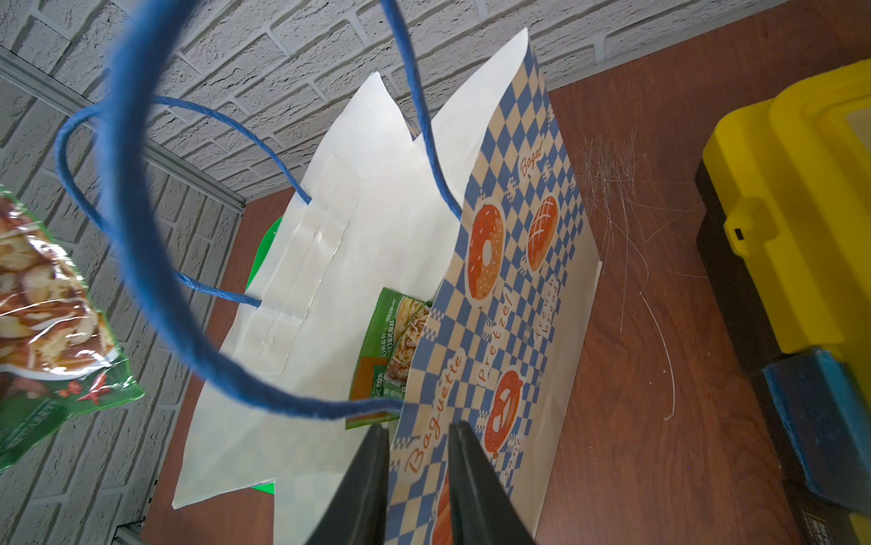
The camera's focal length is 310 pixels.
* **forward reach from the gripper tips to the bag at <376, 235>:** 185 mm
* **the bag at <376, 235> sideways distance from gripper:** Left 42 mm
